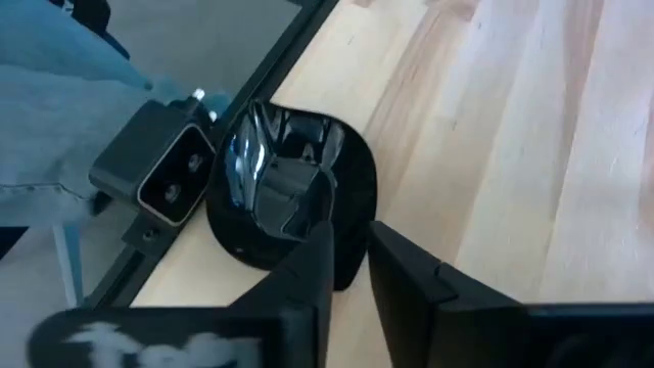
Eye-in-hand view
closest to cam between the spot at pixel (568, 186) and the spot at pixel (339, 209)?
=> the spot at pixel (339, 209)
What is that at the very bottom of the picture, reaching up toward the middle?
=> A pair of gripper jaws
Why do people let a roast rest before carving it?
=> Resting helps the meat hold on to its juices when it is cut.
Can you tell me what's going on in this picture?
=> A black gripper is reaching toward a shiny, dark item on a tabletop, with someone in pale blue clothing nearby.
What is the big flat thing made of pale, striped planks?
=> It is a wooden tabletop.
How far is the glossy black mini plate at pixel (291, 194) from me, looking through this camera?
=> around 16.9 cm
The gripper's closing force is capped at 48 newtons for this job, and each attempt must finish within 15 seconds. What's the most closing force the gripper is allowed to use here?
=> The closing force is capped at 48 newtons.
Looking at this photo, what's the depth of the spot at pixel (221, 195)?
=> around 15.7 cm
